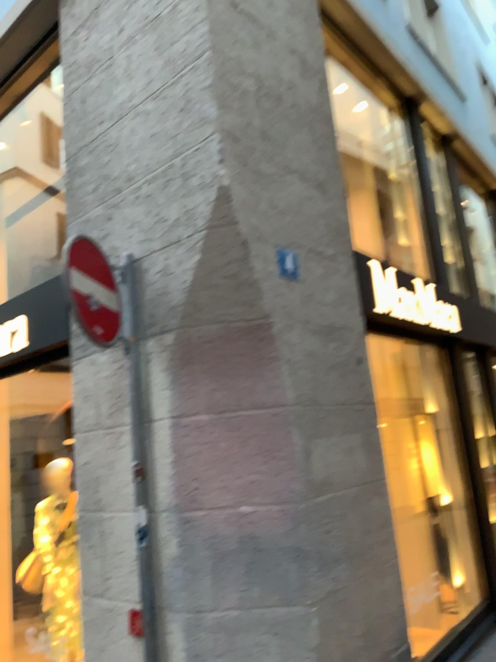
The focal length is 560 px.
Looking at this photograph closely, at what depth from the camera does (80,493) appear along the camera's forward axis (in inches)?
124

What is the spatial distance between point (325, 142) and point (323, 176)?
305mm

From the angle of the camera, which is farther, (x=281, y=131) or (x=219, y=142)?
(x=281, y=131)

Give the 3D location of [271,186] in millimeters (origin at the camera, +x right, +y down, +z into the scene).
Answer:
(135, -762, 3080)

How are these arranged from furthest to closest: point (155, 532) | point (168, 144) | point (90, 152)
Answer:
point (90, 152), point (168, 144), point (155, 532)

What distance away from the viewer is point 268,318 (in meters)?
2.78

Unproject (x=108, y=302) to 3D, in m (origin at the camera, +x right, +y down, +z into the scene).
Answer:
(-0.69, -0.11, 2.79)

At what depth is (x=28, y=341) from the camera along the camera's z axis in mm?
3699

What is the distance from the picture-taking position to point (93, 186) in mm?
3365

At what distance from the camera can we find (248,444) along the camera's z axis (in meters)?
2.68

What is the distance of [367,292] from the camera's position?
395 cm

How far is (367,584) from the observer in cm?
301

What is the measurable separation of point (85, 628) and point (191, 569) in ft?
2.88

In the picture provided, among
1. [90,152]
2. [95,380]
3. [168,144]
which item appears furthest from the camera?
[90,152]

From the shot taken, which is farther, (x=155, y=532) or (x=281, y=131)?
(x=281, y=131)

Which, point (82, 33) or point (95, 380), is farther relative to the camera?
point (82, 33)

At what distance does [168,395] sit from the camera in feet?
9.08

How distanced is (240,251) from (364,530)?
1695 mm

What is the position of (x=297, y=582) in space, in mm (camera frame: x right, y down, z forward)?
(230, 1182, 2551)

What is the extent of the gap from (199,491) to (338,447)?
0.86 meters

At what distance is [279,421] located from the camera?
8.84 feet

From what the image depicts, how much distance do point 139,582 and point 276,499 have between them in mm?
804

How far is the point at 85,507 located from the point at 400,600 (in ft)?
6.42
